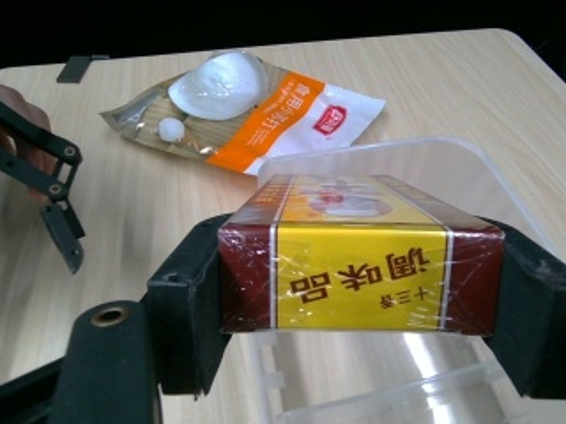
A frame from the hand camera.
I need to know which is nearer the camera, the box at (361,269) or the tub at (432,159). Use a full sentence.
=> Measured from the camera, the closer of the box at (361,269) and the tub at (432,159) is the box.
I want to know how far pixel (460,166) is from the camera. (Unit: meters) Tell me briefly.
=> The distance from the camera to pixel (460,166) is 0.220 m.
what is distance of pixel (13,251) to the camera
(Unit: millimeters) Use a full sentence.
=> In this image, the depth of pixel (13,251) is roughly 285 mm.
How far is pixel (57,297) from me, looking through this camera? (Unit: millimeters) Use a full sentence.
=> Relative to the camera, pixel (57,297) sits at a depth of 264 mm.
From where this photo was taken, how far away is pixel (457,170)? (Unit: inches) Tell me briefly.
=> Pixel (457,170) is at a depth of 8.8 in.
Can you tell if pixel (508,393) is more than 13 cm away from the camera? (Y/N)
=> Y
